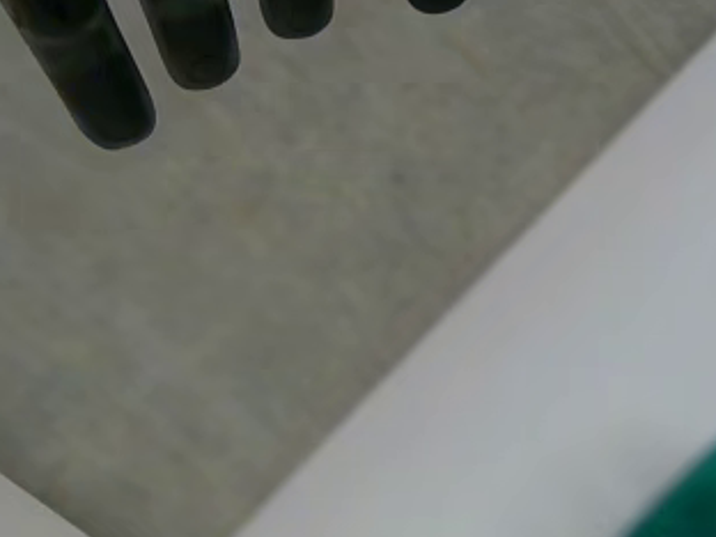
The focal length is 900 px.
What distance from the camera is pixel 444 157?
68.6 cm

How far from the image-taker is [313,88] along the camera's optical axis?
2.194ft

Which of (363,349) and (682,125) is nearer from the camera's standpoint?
(682,125)

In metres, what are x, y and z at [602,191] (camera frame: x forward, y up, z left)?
(0.622, 0.054, -0.171)

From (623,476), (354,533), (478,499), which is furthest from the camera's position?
(354,533)

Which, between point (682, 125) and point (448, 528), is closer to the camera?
point (448, 528)

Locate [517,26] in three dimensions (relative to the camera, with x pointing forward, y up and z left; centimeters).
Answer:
(67.6, 17.9, -12.0)

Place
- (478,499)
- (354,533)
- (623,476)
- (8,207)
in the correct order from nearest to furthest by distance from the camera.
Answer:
1. (623,476)
2. (478,499)
3. (354,533)
4. (8,207)

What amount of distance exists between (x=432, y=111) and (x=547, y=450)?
33.6 centimetres

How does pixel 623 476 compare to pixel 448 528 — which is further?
pixel 448 528

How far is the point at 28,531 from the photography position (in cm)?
64.4

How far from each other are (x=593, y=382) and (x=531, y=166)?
0.30m

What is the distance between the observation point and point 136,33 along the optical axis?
649 mm

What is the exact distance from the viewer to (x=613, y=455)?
1.202 ft

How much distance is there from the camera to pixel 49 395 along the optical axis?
685 mm

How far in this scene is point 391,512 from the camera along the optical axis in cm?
50.7

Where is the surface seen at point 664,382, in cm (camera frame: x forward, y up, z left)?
(37.6, -4.9, -13.3)

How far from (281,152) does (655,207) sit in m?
0.28

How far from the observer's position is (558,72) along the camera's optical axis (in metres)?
0.69

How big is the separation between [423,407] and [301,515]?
0.12 metres

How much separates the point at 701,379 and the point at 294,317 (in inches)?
15.25

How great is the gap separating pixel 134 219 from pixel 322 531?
0.861ft

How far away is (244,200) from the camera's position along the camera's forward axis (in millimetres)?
676
